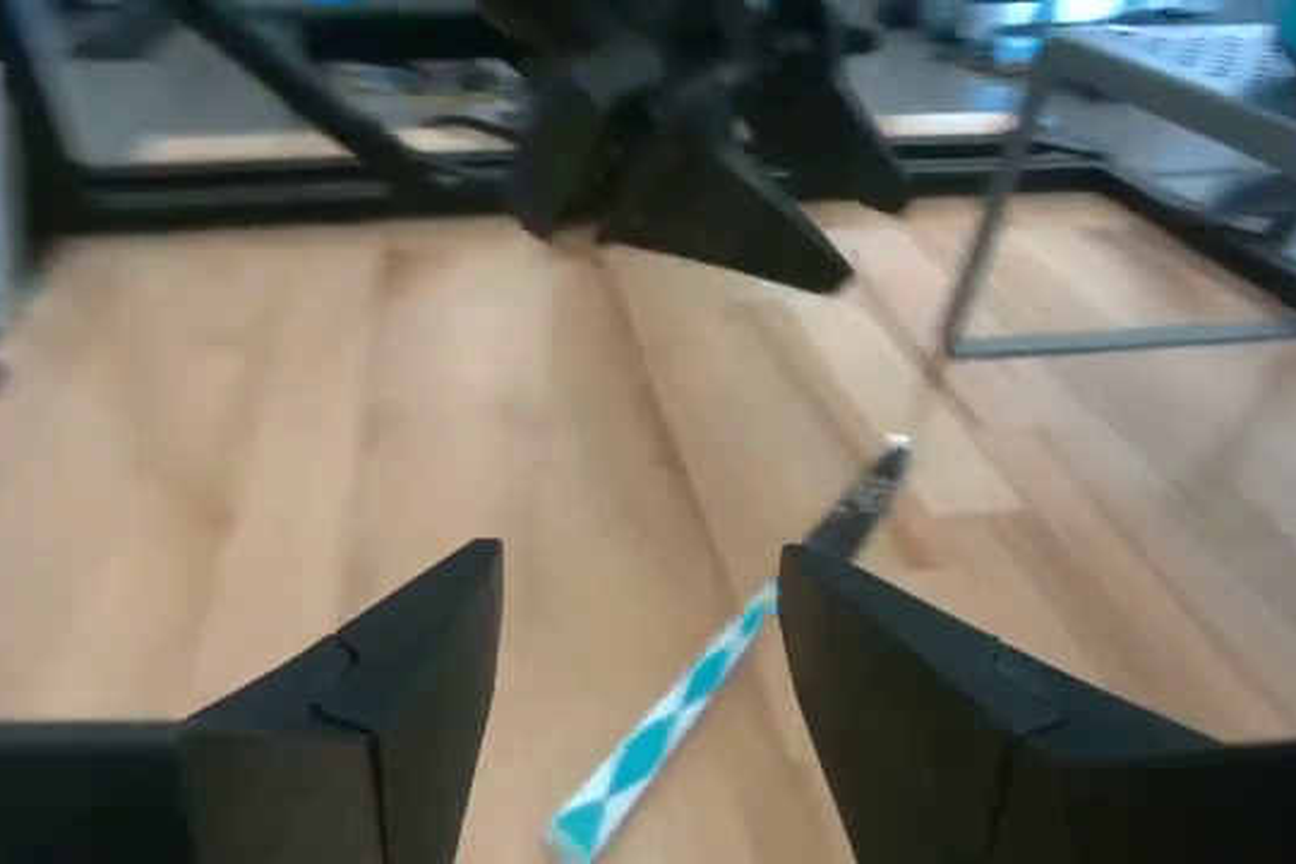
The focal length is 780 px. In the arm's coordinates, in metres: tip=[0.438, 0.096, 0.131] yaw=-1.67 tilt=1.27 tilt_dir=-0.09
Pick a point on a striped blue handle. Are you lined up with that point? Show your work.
Striped blue handle: pixel (663, 723)
Spot straight below the gripper: below the picture
Gap right in the picture: about 0.011 m
Gap up in the picture: about 0.062 m
Picture right, in the arm's axes = (cos(yaw), sin(yaw)) = (cos(-1.67), sin(-1.67)) = (-0.099, -0.995)
Picture up, in the arm's axes = (-sin(yaw), cos(yaw)) = (0.995, -0.099)
Move = gap right * picture right + gap up * picture up = 0.011 * (-0.099, -0.995) + 0.062 * (0.995, -0.099) = (0.061, -0.017) m
New position = tip + move = (0.438, 0.096) + (0.061, -0.017) = (0.499, 0.079) m
Distance to move = sqrt(0.061^2 + (-0.017)^2) = 0.063 m
Lined up (within 0.02 m)? 0.063 >= 0.02, so no
